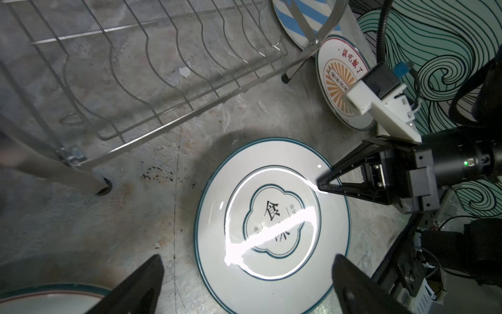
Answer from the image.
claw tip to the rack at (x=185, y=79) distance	8.9 in
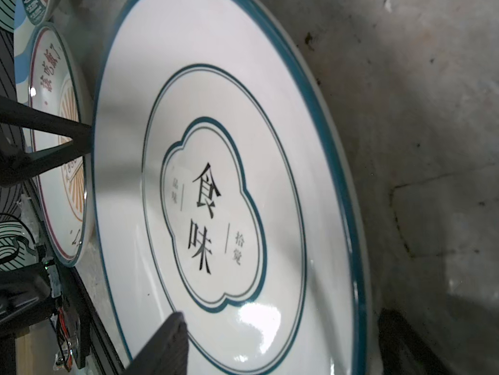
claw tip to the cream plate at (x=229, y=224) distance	2.0 in
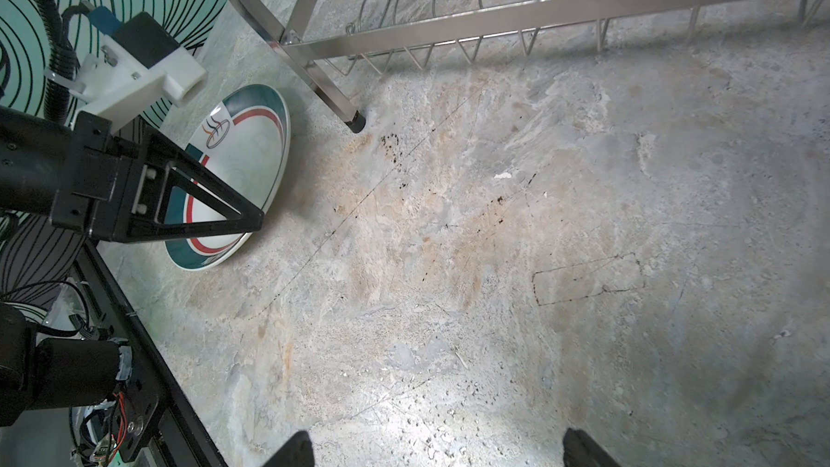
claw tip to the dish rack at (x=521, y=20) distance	6.4 in
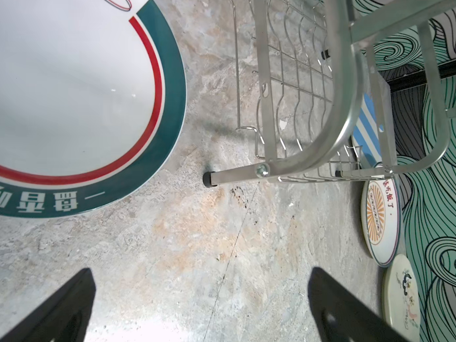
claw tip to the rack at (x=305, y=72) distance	16.0 in
